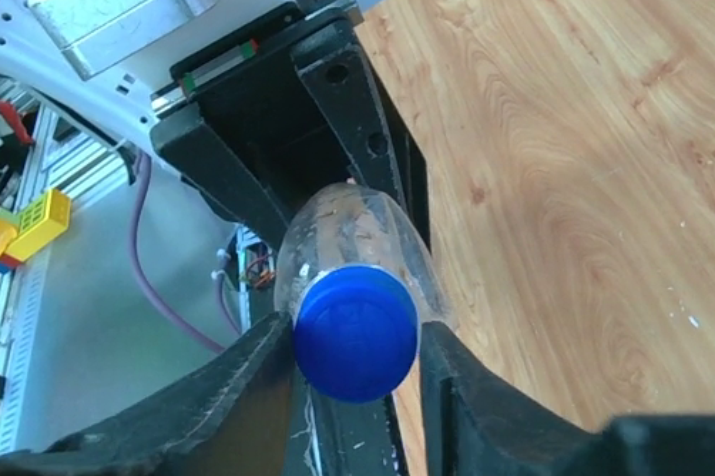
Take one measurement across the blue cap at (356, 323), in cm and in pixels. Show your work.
Physical size ≈ 3.3 cm
Opposite edges: (356, 264), (356, 402)
Apparent size = 402 − 264 = 138 px
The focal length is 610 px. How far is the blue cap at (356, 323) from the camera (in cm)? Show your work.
Depth = focal length × physical size ÷ apparent size = 610 × 3.3 ÷ 138 = 14.6 cm
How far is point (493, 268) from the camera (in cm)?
47.0
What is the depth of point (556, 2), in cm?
57.3
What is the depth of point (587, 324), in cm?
41.1
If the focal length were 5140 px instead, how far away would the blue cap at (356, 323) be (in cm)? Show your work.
Depth = focal length × physical size ÷ apparent size = 5140 × 3.3 ÷ 138 = 122.9 cm
